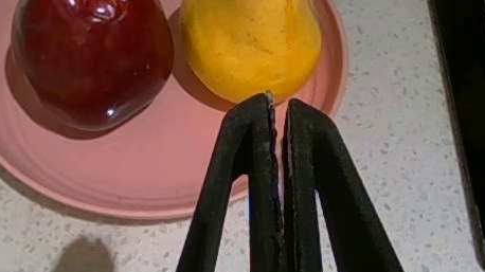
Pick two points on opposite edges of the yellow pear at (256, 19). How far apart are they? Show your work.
Actual span ≈ 6.5 cm
Opposite edges: (181, 30), (313, 12)
Apparent span = √((313 - 181)² + (30 - 12)²) = 133 px
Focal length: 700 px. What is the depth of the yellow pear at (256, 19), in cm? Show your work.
Distance = focal length × actual span / apparent span = 700 × 6.5 / 133 = 34.2 cm
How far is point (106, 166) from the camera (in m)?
0.342
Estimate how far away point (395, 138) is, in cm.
36.4
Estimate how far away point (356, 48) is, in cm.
39.9
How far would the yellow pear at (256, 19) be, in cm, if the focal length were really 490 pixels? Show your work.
Distance = focal length × actual span / apparent span = 490 × 6.5 / 133 = 23.9 cm
